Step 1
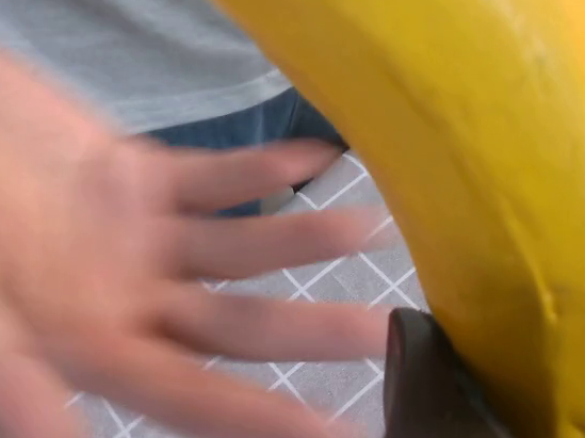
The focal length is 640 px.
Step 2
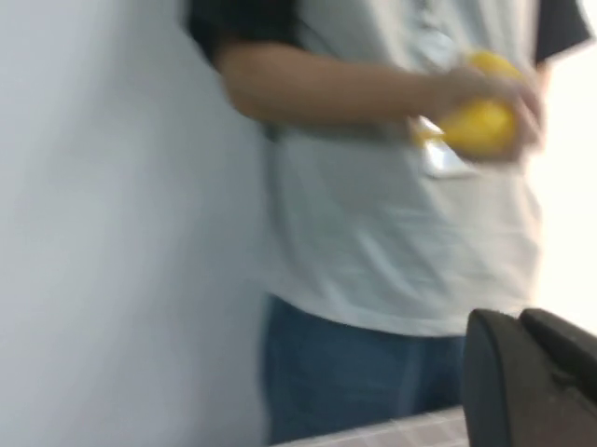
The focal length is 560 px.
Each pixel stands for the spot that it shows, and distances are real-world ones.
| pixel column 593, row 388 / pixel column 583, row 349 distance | 1.3 cm. |
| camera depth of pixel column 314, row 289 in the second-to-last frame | 52.3 cm. |
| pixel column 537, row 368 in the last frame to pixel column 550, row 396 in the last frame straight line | 0.9 cm. |
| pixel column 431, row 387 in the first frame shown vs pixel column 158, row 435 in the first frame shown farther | Pixel column 158, row 435 in the first frame shown. |
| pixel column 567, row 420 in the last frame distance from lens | 7.0 cm. |
